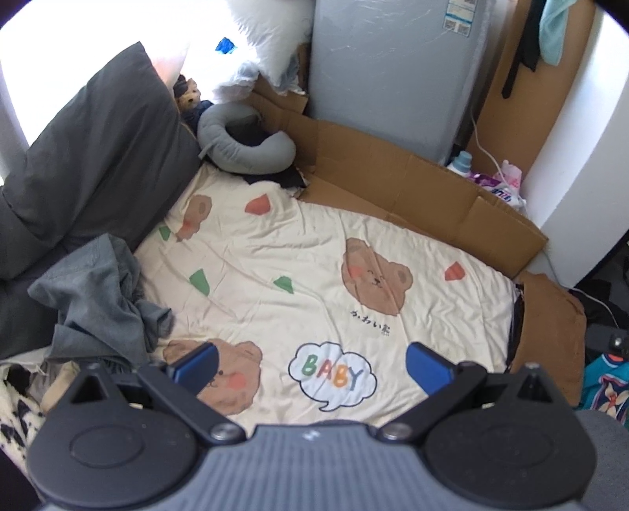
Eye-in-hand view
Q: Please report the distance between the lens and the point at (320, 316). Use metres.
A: Estimated at 0.611 m.
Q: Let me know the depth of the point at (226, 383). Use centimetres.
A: Roughly 50.7 cm.
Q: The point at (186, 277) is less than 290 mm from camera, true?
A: no
